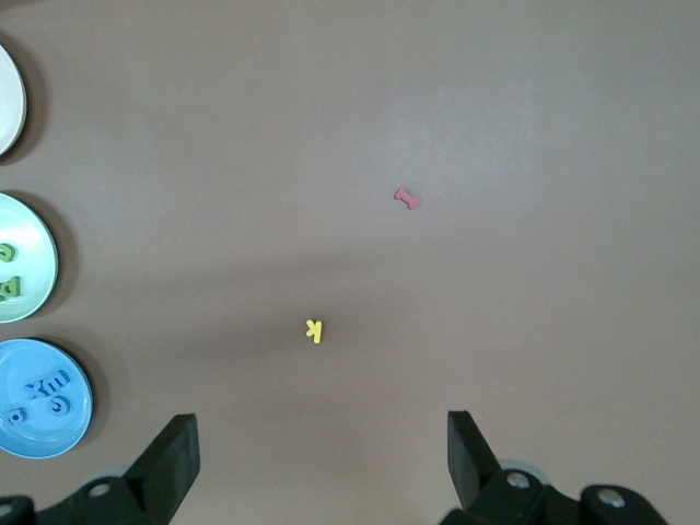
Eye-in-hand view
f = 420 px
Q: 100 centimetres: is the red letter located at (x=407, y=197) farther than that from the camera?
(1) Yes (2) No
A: 2
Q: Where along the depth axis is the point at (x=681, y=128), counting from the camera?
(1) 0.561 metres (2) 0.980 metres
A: 1
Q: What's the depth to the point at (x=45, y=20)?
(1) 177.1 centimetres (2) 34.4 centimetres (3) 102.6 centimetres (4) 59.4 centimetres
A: 4
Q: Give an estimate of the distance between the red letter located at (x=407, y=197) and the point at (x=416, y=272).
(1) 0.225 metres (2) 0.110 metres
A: 2
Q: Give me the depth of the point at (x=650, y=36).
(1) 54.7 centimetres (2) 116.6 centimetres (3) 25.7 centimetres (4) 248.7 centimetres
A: 1
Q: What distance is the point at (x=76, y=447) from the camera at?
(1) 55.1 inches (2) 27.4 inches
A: 2
